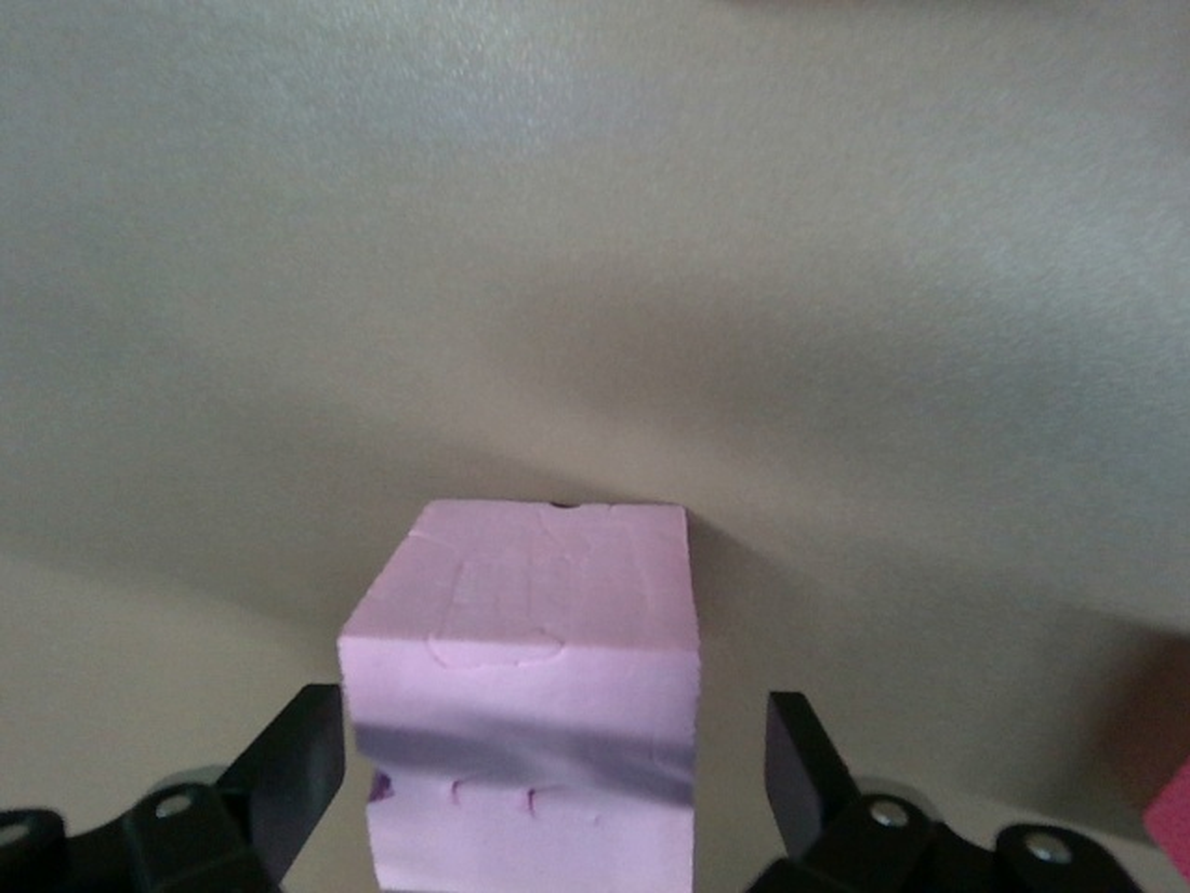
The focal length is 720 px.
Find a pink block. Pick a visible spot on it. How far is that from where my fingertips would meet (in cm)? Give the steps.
Where the fingertips would meet: pixel (555, 727), depth ≈ 16.4 cm
Pink block: pixel (528, 668), depth ≈ 12.1 cm
Forward = object depth − fingertip depth = 12.1 − 16.4 = -4.3 cm
Right of the fingertips ≈ -0.2 cm
Down from the fingertips ≈ -2.6 cm
Total distance = √(forward² + right² + down²) = √((-4.3)² + (-0.2)² + (-2.6)²) = 5.0 cm
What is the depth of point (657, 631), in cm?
12.6
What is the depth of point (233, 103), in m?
0.149
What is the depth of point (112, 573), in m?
0.194
